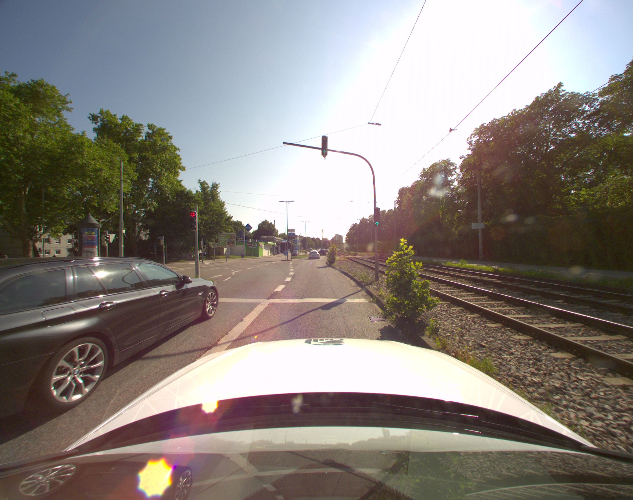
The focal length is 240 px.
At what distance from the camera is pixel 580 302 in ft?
20.0

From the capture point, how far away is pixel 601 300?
658 cm

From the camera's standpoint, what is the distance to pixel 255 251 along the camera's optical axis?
6049cm

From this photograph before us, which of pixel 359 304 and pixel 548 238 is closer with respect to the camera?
pixel 359 304

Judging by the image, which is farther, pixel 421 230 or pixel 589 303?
pixel 421 230

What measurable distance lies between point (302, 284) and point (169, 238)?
143ft

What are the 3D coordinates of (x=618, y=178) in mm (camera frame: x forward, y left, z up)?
(19514, -24505, 5690)

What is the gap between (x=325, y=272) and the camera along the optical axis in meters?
15.9

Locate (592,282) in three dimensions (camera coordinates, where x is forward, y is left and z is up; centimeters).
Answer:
(808, -926, -115)

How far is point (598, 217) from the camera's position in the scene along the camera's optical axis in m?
12.2

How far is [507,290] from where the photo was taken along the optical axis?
833 cm

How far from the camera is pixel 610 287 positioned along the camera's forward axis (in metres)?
7.39

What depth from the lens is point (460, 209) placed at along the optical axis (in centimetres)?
3298

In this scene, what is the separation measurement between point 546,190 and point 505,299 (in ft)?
53.4

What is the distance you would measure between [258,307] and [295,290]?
271 centimetres

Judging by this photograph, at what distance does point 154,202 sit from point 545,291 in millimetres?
51501

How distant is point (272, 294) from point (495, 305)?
6632 mm

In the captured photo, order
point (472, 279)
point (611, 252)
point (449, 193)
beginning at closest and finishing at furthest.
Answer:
point (472, 279) → point (611, 252) → point (449, 193)

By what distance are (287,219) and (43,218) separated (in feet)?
89.9

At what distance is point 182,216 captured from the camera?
45242mm

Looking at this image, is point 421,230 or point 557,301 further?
point 421,230

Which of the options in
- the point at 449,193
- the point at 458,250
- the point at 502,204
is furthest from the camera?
the point at 449,193

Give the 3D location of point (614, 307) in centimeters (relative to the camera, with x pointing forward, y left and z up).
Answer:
(537, -667, -132)
